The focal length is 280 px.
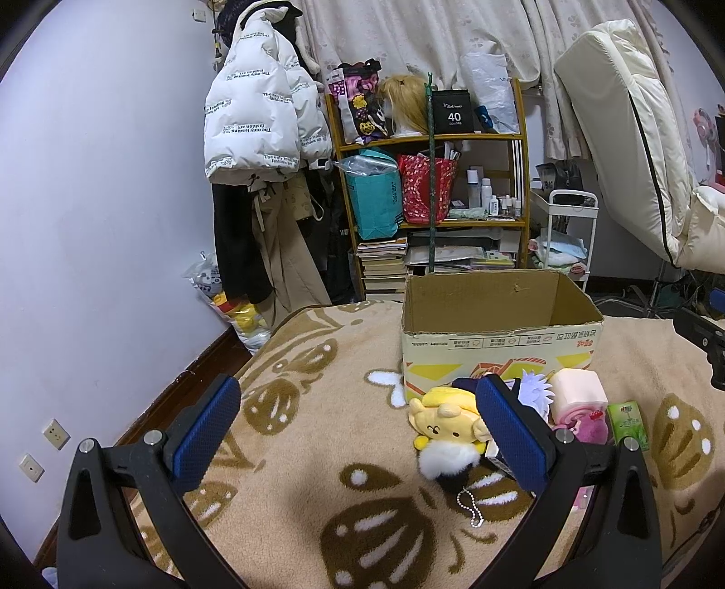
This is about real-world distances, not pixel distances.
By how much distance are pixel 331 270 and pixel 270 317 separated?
0.341 metres

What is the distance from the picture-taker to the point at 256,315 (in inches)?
42.71

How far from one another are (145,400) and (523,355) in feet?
3.966

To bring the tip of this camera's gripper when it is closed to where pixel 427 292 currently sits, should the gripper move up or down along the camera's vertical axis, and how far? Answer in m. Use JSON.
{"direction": "up", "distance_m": 0.039}

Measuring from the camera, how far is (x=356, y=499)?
0.734 feet

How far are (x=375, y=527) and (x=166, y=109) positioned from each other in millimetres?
1421

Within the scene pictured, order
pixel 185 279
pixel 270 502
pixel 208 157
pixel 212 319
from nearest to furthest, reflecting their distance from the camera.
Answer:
1. pixel 270 502
2. pixel 208 157
3. pixel 185 279
4. pixel 212 319

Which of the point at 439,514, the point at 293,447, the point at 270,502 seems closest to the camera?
the point at 439,514

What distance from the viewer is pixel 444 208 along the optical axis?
0.958m

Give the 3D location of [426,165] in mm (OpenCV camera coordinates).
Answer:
(235, -450, 878)

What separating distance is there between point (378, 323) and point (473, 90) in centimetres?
90.2

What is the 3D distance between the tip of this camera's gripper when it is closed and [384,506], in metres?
0.190

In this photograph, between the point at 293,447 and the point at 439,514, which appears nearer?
the point at 439,514

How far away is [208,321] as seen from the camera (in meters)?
1.119

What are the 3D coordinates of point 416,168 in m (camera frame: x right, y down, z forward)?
(0.202, -0.445, 0.899)

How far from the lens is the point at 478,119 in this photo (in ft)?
2.678

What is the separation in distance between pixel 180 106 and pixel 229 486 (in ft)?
4.452

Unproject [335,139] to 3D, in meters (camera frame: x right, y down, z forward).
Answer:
(-0.083, -0.564, 0.901)

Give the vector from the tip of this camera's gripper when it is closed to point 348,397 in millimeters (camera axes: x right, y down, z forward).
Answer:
(-13, 99, 223)

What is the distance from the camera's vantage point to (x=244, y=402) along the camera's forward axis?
36.3cm

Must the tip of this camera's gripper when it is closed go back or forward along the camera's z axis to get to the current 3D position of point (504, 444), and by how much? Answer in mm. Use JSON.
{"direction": "back", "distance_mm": 55}

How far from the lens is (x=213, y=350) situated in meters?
1.136

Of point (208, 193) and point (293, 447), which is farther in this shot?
point (208, 193)

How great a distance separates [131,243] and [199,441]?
42.55 inches

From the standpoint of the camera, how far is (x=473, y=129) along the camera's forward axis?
79.8 cm

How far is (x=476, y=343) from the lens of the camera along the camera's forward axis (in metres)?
0.264

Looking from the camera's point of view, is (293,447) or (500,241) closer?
(293,447)
